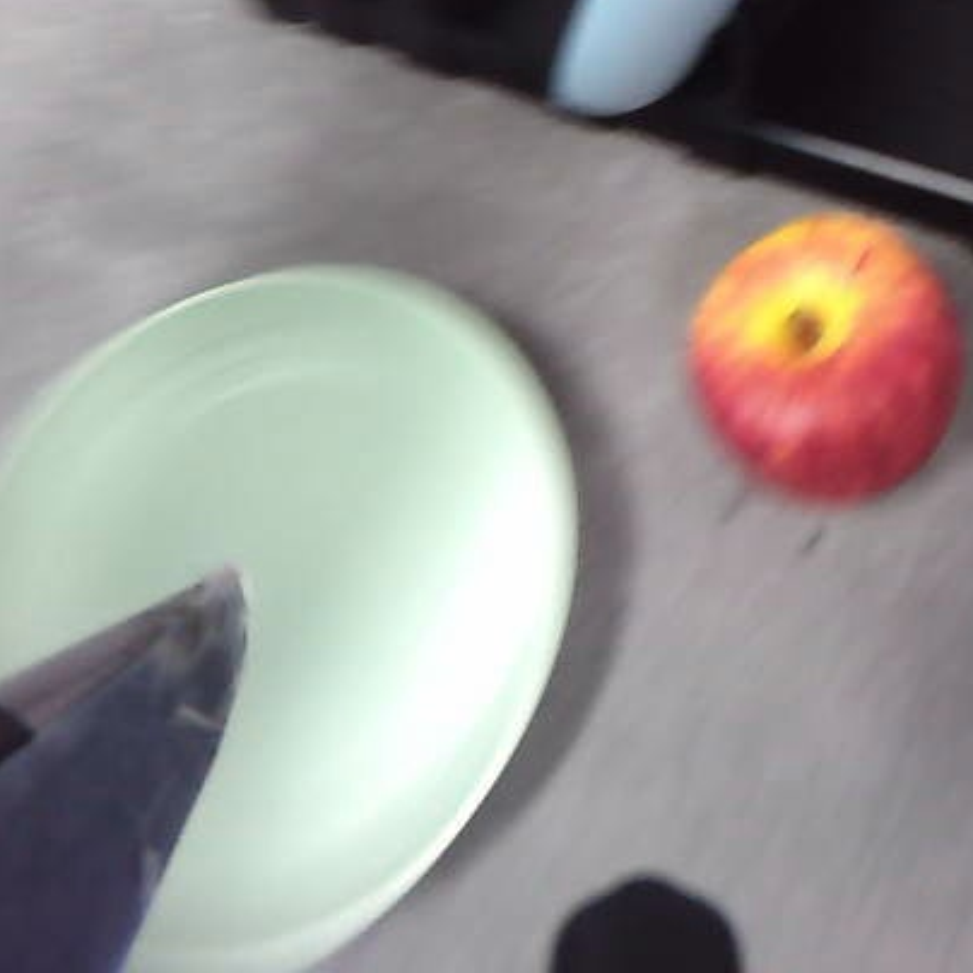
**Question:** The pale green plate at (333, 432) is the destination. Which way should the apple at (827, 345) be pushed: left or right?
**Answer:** Left.

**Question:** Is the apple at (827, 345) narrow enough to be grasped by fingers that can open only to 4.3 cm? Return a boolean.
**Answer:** False

